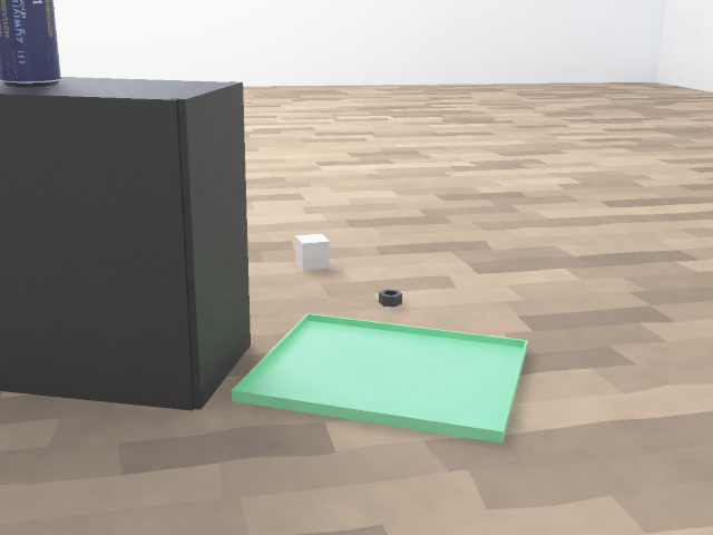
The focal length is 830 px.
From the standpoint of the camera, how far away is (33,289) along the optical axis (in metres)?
0.753

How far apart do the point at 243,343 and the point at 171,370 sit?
13.6 cm

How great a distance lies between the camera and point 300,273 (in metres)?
1.144

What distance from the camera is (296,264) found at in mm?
1182

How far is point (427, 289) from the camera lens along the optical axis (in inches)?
42.87

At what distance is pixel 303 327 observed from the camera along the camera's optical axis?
3.118 ft

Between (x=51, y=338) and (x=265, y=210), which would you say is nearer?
(x=51, y=338)

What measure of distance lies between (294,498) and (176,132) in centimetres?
30.9

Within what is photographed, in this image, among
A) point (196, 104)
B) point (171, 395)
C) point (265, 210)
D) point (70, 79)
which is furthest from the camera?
point (265, 210)

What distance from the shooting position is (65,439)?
0.710m

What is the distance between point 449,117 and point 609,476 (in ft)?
6.911

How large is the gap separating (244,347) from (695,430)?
451 millimetres

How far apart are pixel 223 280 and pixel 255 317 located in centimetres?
19.2

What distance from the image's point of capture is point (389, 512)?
0.616m

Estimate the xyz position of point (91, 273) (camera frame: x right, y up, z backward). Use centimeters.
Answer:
(-23.6, -0.5, -73.7)

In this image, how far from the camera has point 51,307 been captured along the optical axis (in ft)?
2.478

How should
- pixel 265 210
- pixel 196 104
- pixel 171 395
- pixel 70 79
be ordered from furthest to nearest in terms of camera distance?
pixel 265 210 > pixel 70 79 > pixel 171 395 > pixel 196 104

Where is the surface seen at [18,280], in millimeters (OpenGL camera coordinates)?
(-308, -12, -753)

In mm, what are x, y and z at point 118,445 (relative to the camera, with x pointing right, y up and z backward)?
(-202, -151, -702)

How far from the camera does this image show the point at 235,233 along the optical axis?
828mm

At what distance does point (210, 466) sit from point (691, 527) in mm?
370

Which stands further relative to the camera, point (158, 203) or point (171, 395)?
point (171, 395)
